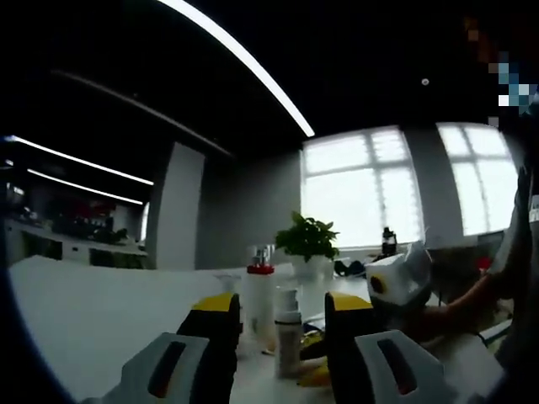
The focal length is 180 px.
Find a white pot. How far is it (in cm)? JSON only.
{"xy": [312, 269], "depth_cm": 88.7}
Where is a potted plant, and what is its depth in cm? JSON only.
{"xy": [307, 241], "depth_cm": 94.8}
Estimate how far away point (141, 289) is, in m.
0.40
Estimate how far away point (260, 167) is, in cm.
317.6
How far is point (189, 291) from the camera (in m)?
0.49
